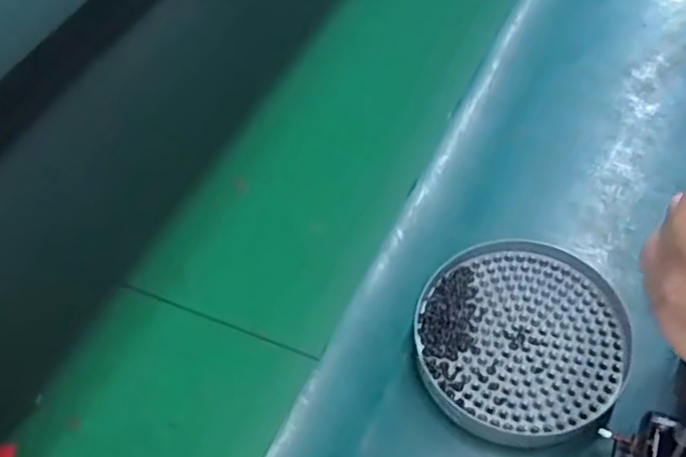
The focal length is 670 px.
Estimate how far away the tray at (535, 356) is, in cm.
36.6
